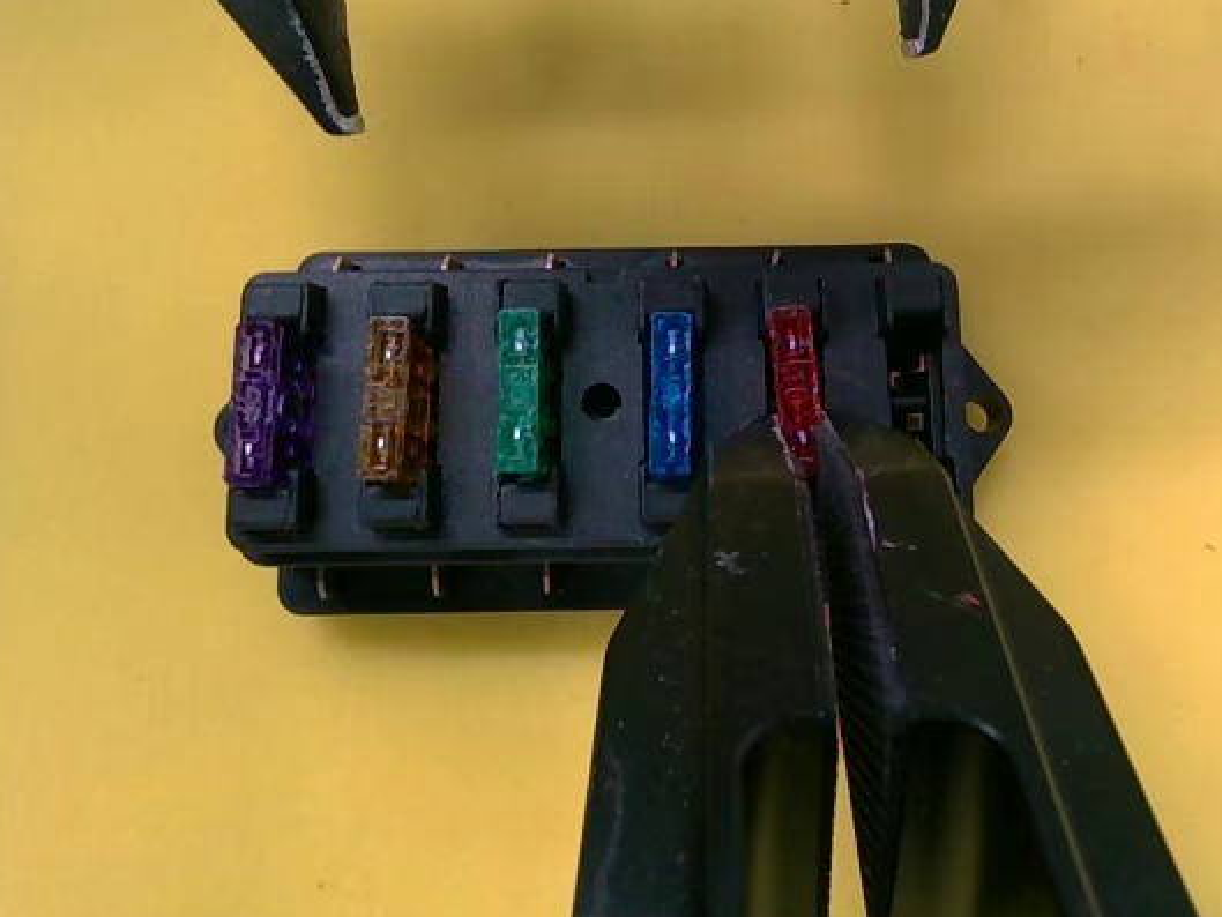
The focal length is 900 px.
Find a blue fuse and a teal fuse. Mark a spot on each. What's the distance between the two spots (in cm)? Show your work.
Blue fuse: at (671, 331), depth ≈ 10.8 cm
Teal fuse: at (527, 379), depth ≈ 10.4 cm
Offset across the image ≈ 1.7 cm
Depth offset = 10.8 − 10.4 = 0.4 cm
Total distance = √(offset across the image² + depth offset²) = √(1.7² + 0.4²) = 1.7 cm
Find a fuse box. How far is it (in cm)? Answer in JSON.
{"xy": [460, 430], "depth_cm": 10.7}
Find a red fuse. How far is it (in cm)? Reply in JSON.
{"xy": [791, 322], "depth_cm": 11.1}
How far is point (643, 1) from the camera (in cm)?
14.9
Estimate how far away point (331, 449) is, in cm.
10.6
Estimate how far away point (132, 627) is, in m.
0.126
